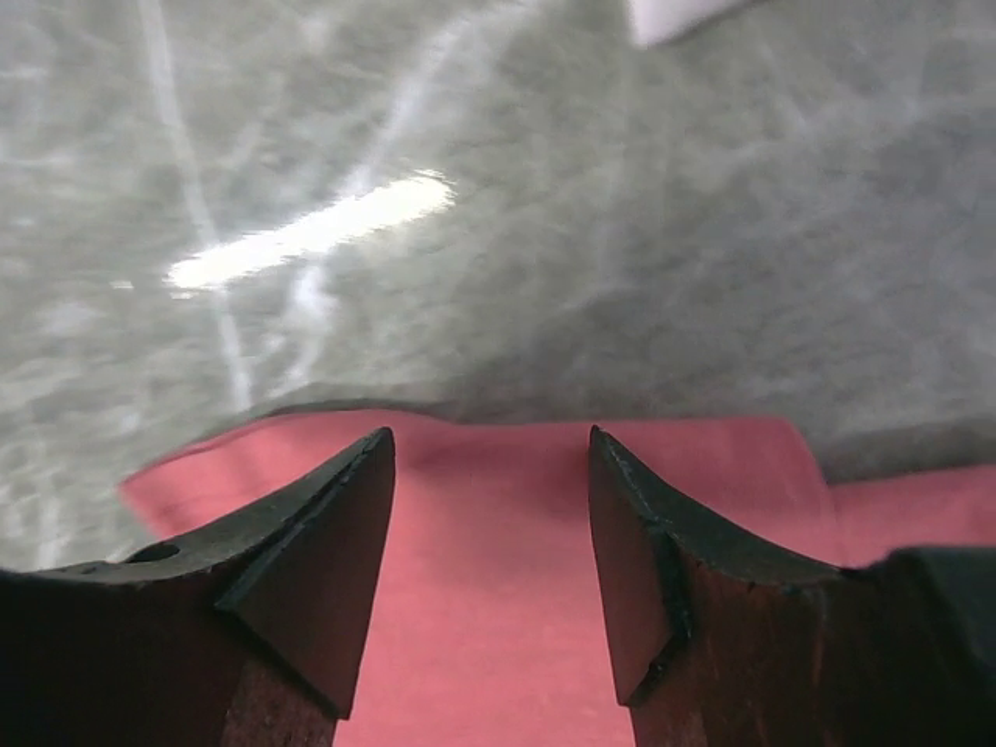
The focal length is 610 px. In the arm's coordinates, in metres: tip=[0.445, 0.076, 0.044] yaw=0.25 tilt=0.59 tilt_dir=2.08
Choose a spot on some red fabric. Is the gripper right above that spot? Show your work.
Red fabric: at (486, 657)
Going straight down, the gripper lands at: (506, 410)
Gap right in the picture ≈ -0.006 m
Gap up in the picture ≈ -0.082 m
Picture right, in the arm's axes = (cos(yaw), sin(yaw)) = (cos(0.25), sin(0.25)) = (0.969, 0.247)
Picture up, in the arm's axes = (-sin(yaw), cos(yaw)) = (-0.247, 0.969)
Move = gap right * picture right + gap up * picture up = -0.006 * (0.969, 0.247) + (-0.082) * (-0.247, 0.969) = (0.014, -0.081) m
Goal = tip + move = (0.445, 0.076) + (0.014, -0.081) = (0.459, -0.005) m
Distance to move = sqrt(0.014^2 + (-0.081)^2) = 0.082 m
Lined up (within 0.02 m)? 0.082 >= 0.02, so no
